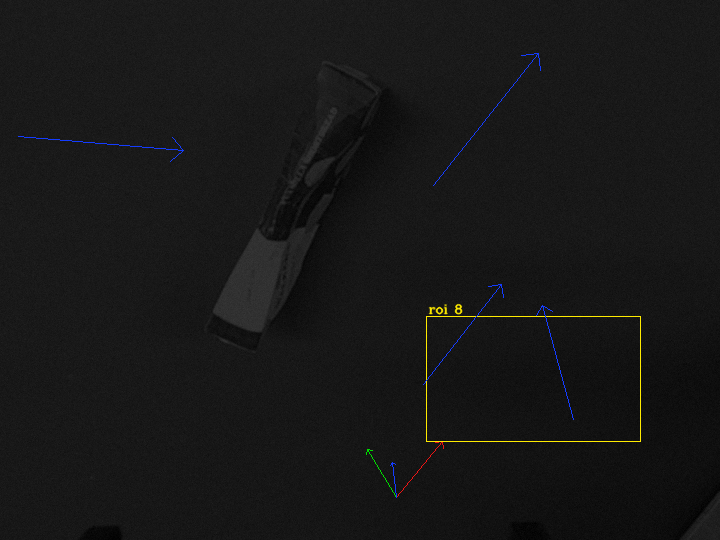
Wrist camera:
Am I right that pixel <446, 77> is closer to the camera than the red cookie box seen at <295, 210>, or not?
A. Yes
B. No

B

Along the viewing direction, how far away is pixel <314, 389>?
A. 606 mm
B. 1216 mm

A

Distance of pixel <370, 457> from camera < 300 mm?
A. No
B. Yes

A

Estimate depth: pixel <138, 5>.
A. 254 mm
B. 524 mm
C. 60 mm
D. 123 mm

B

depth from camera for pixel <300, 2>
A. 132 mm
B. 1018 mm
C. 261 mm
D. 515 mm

D

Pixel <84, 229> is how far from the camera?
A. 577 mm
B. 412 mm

A

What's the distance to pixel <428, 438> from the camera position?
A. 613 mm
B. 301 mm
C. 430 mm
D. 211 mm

A

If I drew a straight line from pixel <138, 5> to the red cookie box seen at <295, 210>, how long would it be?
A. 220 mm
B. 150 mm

A

